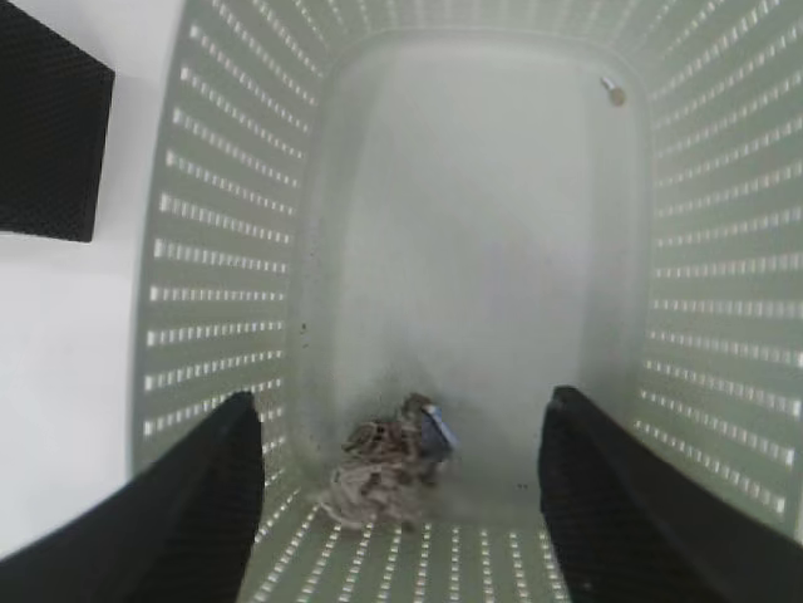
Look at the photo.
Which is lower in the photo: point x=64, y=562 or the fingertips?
Point x=64, y=562
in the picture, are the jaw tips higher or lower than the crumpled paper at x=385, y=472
Higher
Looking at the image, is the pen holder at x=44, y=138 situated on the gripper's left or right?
Left
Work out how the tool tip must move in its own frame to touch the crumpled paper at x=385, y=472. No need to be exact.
Left 0.00 metres, then down 0.08 metres, then forward 0.07 metres
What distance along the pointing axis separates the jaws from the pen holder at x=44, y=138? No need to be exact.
0.12 metres
